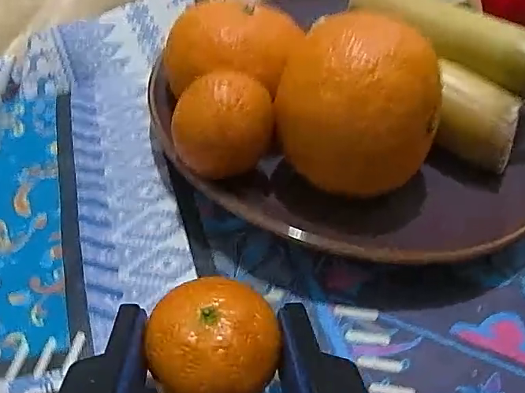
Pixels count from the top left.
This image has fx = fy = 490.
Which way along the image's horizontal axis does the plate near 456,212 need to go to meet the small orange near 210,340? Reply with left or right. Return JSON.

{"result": "left"}

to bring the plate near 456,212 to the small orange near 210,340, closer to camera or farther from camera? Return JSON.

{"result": "closer"}

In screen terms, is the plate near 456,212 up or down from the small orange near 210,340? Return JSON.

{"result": "up"}

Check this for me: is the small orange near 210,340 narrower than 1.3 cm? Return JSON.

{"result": false}

